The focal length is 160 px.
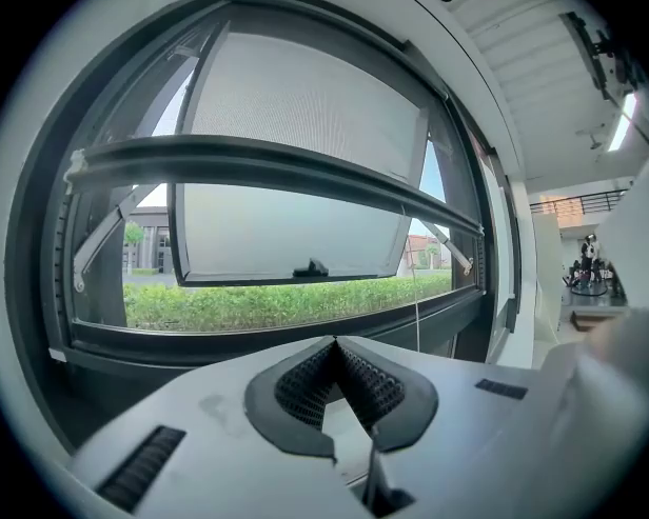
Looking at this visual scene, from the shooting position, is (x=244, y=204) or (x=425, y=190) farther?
(x=425, y=190)

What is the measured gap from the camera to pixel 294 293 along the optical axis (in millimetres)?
1156

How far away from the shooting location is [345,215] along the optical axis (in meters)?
0.520

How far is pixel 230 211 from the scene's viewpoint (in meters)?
0.382

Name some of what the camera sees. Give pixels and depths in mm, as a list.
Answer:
- propped-out sash (275, 238): 456 mm
- hedge (287, 301): 1113 mm

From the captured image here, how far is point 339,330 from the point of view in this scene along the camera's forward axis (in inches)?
6.43

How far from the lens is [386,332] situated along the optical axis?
175 mm

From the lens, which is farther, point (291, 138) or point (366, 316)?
point (291, 138)

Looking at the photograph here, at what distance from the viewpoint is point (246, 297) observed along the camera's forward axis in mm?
1079

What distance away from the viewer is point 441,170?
1.523 ft

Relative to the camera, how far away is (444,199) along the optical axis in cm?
48.0

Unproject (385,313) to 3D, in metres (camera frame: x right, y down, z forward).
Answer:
(0.079, 0.071, 0.193)

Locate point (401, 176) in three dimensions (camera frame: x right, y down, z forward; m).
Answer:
(0.306, -0.334, 0.549)

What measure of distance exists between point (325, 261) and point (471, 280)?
19.17 inches

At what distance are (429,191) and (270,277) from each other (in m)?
0.661

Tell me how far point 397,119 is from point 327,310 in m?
1.279

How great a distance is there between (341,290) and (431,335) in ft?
3.620

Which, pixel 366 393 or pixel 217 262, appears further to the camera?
pixel 217 262
